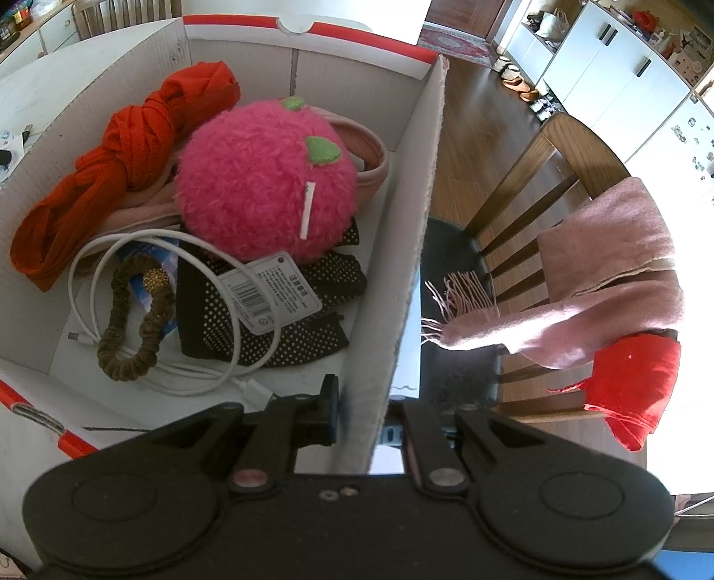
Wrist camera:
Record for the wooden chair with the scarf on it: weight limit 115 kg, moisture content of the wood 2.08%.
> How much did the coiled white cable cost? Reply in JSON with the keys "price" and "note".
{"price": null, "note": "The photo doesn't show what the cable cost."}
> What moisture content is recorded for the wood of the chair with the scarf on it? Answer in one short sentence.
The recorded moisture content is 2.08%.
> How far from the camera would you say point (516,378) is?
Approximately 54.2 centimeters.
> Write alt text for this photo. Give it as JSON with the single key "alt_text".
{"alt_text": "A robot gripper over an open white box holding a fluffy pink ball, a white cable and fabric items, next to a wooden chair with a scarf draped over its back."}
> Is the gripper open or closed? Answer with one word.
Open
